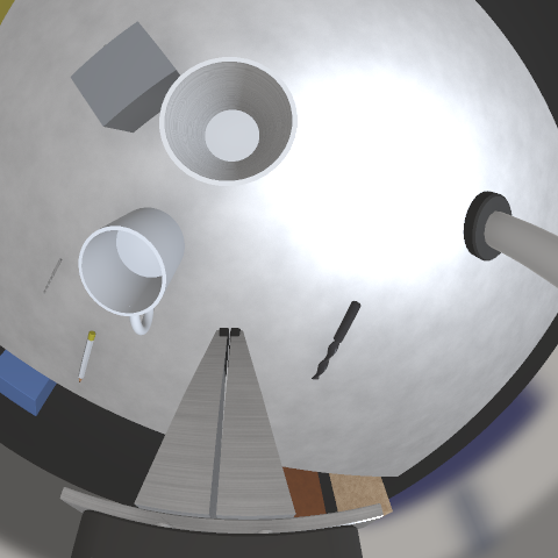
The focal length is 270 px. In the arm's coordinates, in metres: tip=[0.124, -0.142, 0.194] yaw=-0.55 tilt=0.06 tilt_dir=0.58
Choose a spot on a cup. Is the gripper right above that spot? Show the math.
Cup: pixel (228, 121)
Where the gripper would land: (233, 269)
Offset right in the image ≈ -0.003 m
Offset up in the image ≈ 0.143 m
Image right, in the arm's axes = (cos(yaw), sin(yaw)) = (cos(-0.55), sin(-0.55)) = (0.853, -0.523)
Image up, in the arm's axes = (-sin(yaw), cos(yaw)) = (0.523, 0.853)
Move = offset right × image right + offset up × image up = -0.003 × (0.853, -0.523) + 0.143 × (0.523, 0.853) = (0.072, 0.124) m
Goal = tip + move = (0.124, -0.142) + (0.072, 0.124) = (0.196, -0.018) m
Length of the move = √(0.072² + 0.124²) = 0.143 m
Lined up (within 0.02 m)? 0.143 ≥ 0.02, so no
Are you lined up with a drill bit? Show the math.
Drill bit: pixel (338, 337)
Where the gripper would land: (233, 269)
Offset right in the image ≈ 0.121 m
Offset up in the image ≈ -0.081 m
Image right, in the arm's axes = (cos(yaw), sin(yaw)) = (cos(-0.55), sin(-0.55)) = (0.853, -0.523)
Image up, in the arm's axes = (-sin(yaw), cos(yaw)) = (0.523, 0.853)
Move = offset right × image right + offset up × image up = 0.121 × (0.853, -0.523) + (-0.081) × (0.523, 0.853) = (0.061, -0.132) m
Goal = tip + move = (0.124, -0.142) + (0.061, -0.132) = (0.185, -0.274) m
Length of the move = √(0.061² + (-0.132)²) = 0.145 m
Lined up (within 0.02 m)? 0.145 ≥ 0.02, so no
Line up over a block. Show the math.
Block: pixel (126, 80)
Where the gripper would land: (233, 269)
Offset right in the image ≈ -0.075 m
Offset up in the image ≈ 0.172 m
Image right, in the arm's axes = (cos(yaw), sin(yaw)) = (cos(-0.55), sin(-0.55)) = (0.853, -0.523)
Image up, in the arm's axes = (-sin(yaw), cos(yaw)) = (0.523, 0.853)
Move = offset right × image right + offset up × image up = -0.075 × (0.853, -0.523) + 0.172 × (0.523, 0.853) = (0.026, 0.186) m
Goal = tip + move = (0.124, -0.142) + (0.026, 0.186) = (0.150, 0.044) m
Length of the move = √(0.026² + 0.186²) = 0.188 m
Lined up before moving (within 0.02 m)? 0.188 ≥ 0.02, so no
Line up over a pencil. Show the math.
Pencil: pixel (86, 353)
Where the gripper would land: (233, 269)
Offset right in the image ≈ -0.198 m
Offset up in the image ≈ -0.114 m
Image right, in the arm's axes = (cos(yaw), sin(yaw)) = (cos(-0.55), sin(-0.55)) = (0.853, -0.523)
Image up, in the arm's axes = (-sin(yaw), cos(yaw)) = (0.523, 0.853)
Move = offset right × image right + offset up × image up = -0.198 × (0.853, -0.523) + (-0.114) × (0.523, 0.853) = (-0.229, 0.006) m
Goal = tip + move = (0.124, -0.142) + (-0.229, 0.006) = (-0.105, -0.136) m
Length of the move = √((-0.229)² + 0.006²) = 0.229 m
Lined up before moving (within 0.02 m)? 0.229 ≥ 0.02, so no
